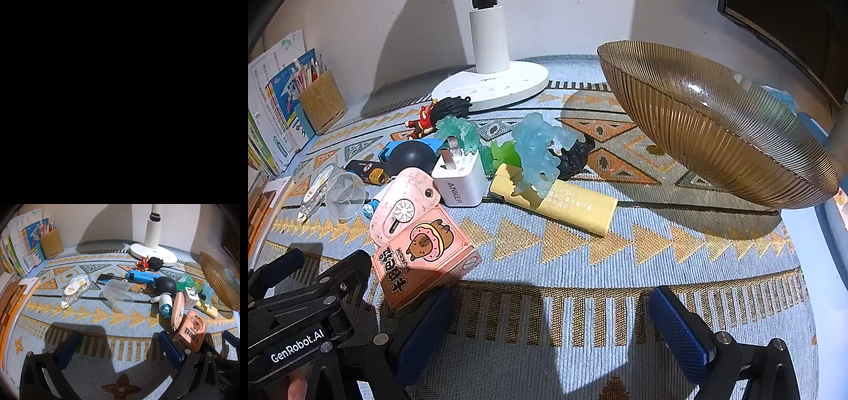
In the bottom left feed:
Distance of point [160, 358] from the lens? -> Maybe 3.6 inches.
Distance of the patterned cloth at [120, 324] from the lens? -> Maybe 4.8 inches.
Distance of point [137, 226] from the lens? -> Maybe 10.0 inches.
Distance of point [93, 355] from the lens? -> Maybe 3.8 inches.
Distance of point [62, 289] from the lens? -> Maybe 6.4 inches.
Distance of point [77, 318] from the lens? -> Maybe 4.9 inches.
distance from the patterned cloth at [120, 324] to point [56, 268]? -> approx 10.1 inches
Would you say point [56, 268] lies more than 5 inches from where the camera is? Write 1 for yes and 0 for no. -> 1
